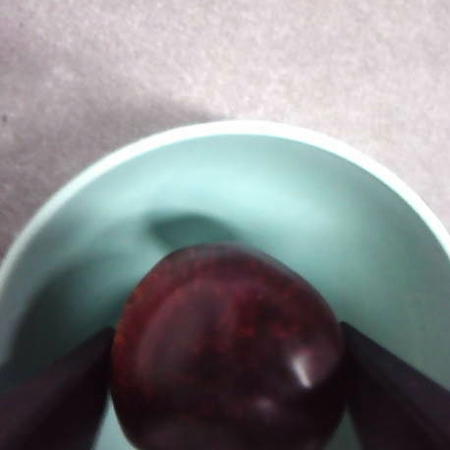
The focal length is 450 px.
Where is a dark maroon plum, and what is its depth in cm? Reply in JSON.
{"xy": [230, 347], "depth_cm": 10.1}
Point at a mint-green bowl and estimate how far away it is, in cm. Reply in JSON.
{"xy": [282, 190], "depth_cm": 13.6}
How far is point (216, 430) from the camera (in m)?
0.10
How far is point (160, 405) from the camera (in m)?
0.10
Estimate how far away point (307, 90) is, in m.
0.17
